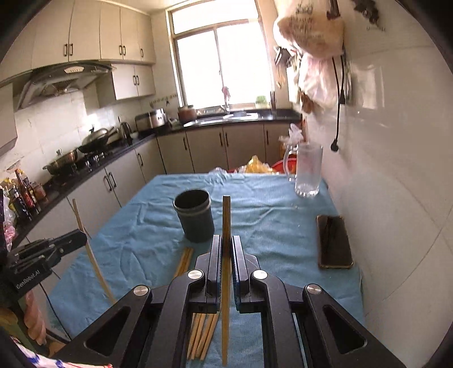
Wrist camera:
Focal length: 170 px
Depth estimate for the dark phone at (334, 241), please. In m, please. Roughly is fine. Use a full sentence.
The z-distance from the camera to the dark phone at (334, 241) is 0.32 m.
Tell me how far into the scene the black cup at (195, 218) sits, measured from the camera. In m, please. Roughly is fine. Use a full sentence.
The black cup at (195, 218) lies at roughly 0.36 m from the camera.
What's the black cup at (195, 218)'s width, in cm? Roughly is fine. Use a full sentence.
The width across the black cup at (195, 218) works out to 7 cm.
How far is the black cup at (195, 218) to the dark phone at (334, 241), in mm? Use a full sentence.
Between the black cup at (195, 218) and the dark phone at (334, 241), the distance is 311 mm.
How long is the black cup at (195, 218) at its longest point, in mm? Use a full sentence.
Physically, the black cup at (195, 218) is about 126 mm in length.
